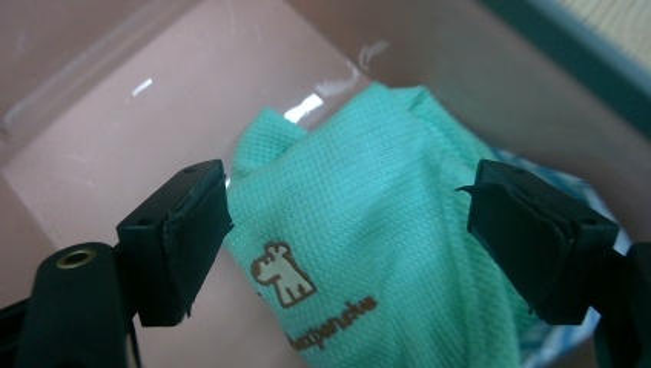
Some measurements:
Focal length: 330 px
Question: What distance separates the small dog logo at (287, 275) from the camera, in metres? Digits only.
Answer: 0.122

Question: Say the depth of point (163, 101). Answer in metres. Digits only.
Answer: 0.181

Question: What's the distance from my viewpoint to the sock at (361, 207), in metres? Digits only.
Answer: 0.125

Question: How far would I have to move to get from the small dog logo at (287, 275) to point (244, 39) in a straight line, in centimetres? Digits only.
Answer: 13.6

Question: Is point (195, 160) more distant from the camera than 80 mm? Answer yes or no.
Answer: Yes

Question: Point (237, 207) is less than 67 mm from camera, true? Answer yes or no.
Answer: No

